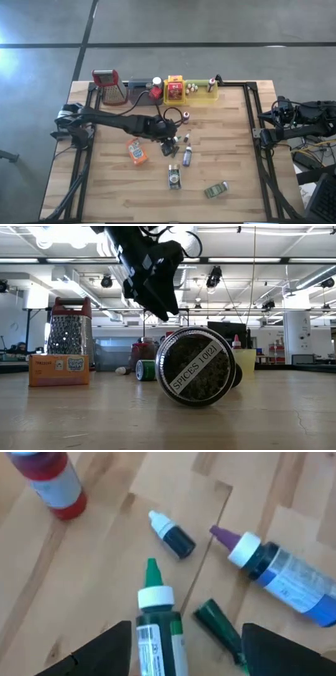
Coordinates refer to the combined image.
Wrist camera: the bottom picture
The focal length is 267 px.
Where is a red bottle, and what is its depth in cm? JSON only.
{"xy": [51, 473], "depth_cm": 17.2}
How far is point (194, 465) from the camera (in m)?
0.249
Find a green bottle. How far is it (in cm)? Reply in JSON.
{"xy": [162, 658], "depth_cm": 18.0}
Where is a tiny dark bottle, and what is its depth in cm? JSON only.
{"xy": [173, 535], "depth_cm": 21.6}
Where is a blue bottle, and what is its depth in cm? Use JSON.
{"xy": [292, 579], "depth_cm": 19.7}
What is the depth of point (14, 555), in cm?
22.4
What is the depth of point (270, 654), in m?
0.083
